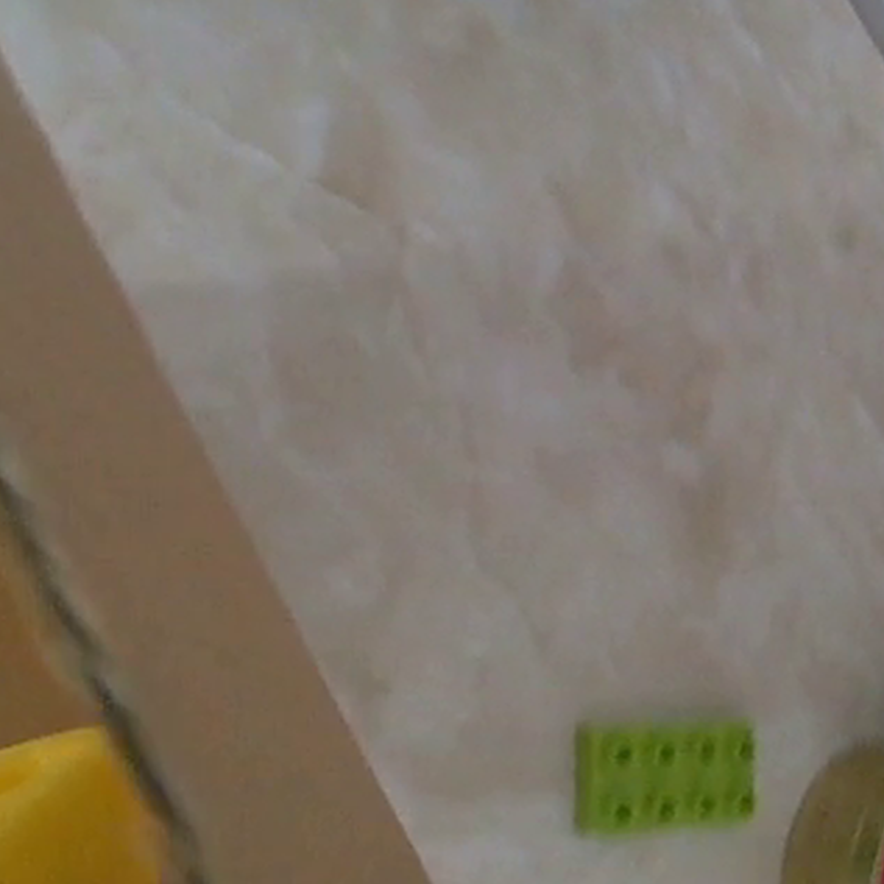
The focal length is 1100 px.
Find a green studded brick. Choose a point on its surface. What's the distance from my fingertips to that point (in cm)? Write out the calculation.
Where the fingertips would meet: at (593, 780), depth ≈ 9.3 cm
Green studded brick: at (645, 779), depth ≈ 32.9 cm
Ahead = object depth − fingertip depth = 32.9 − 9.3 = 23.6 cm
Right of the fingertips ≈ 1.7 cm
Down from the fingertips ≈ 8.9 cm
Straight-line distance = √(ahead² + right² + down²) = √(23.6² + 1.7² + 8.9²) = 25.3 cm
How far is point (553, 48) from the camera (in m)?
0.375
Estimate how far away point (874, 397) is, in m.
0.435
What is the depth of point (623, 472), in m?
0.359
